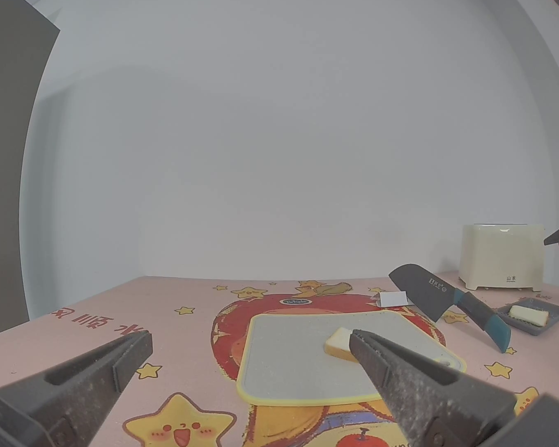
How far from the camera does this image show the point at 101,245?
1.869ft

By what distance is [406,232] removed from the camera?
2.117ft

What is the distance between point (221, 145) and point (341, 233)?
43.8 centimetres

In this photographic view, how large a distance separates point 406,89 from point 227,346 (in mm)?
928

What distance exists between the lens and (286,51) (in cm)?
62.6

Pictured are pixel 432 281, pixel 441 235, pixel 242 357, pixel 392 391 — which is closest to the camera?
pixel 392 391

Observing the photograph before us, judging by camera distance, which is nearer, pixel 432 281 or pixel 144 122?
pixel 432 281

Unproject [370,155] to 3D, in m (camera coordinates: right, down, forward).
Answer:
(0.284, -0.208, 0.644)

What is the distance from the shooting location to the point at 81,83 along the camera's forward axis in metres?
0.556

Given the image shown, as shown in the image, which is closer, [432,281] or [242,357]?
[242,357]

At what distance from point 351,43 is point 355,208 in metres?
0.611

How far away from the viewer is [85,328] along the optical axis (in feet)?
0.739

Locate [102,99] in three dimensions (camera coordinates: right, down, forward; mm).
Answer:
(-637, -478, 568)

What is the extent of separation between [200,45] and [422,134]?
830 millimetres

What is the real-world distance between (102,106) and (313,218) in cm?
84.8

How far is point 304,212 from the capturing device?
62.2cm

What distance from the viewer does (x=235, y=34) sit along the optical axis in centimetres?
61.0

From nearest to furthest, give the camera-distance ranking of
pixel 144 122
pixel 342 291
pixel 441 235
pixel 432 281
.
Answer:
1. pixel 432 281
2. pixel 342 291
3. pixel 144 122
4. pixel 441 235

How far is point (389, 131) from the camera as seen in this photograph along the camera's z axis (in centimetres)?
65.3

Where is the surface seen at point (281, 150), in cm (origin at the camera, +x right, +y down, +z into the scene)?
(1.1, -21.4, 62.3)

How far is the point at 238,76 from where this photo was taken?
0.612m

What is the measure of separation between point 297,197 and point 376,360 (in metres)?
0.560

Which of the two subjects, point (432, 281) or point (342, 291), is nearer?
point (432, 281)
